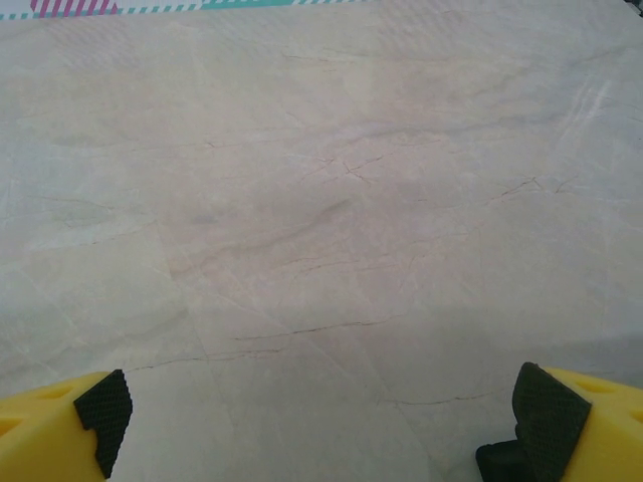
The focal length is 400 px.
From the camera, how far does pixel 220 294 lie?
0.583 ft

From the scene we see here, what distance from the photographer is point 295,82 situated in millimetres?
281

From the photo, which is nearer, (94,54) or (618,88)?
(618,88)

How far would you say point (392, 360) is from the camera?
15.5 centimetres

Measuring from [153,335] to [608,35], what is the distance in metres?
0.377

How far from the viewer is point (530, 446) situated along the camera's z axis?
0.288 feet

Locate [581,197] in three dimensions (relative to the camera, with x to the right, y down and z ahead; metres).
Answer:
(0.136, -0.023, 0.201)

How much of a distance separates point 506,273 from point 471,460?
0.267 ft

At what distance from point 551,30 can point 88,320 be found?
1.233 feet

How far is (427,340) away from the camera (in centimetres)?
15.9

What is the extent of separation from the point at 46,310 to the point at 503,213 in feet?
0.729

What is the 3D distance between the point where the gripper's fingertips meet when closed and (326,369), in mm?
64

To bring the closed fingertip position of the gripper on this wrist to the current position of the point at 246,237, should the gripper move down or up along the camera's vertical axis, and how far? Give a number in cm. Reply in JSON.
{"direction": "up", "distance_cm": 3.8}

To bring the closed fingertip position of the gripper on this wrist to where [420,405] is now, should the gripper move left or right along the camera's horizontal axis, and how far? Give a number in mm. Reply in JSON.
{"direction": "right", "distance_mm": 37}

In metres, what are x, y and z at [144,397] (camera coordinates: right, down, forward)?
(-0.067, 0.060, 0.152)

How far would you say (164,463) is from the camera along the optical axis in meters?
0.138

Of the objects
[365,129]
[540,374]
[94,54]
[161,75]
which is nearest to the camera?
[540,374]

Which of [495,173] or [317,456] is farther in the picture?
[495,173]

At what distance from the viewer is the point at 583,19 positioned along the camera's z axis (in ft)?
1.039

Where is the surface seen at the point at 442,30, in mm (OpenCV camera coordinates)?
(102, -172, 317)

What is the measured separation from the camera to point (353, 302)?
0.172m

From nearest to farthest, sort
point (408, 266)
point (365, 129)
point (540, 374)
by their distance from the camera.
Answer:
point (540, 374), point (408, 266), point (365, 129)

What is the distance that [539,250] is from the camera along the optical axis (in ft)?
0.602

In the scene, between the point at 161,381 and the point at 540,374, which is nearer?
the point at 540,374

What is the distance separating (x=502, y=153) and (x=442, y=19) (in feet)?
0.564

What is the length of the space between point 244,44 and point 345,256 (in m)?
0.226

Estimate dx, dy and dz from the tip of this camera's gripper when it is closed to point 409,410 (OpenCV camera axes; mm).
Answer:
(32, 26, 51)
